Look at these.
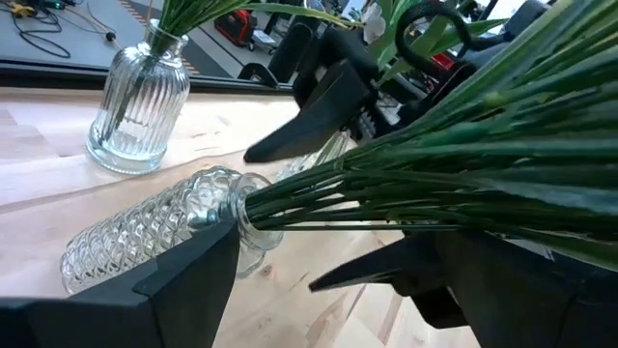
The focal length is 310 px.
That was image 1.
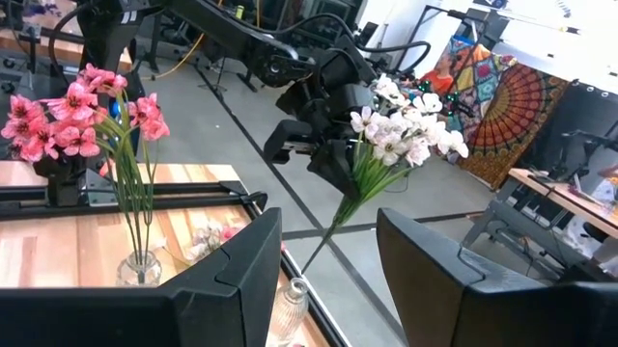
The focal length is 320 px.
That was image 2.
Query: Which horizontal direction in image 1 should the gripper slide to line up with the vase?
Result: left
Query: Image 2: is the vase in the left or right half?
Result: left
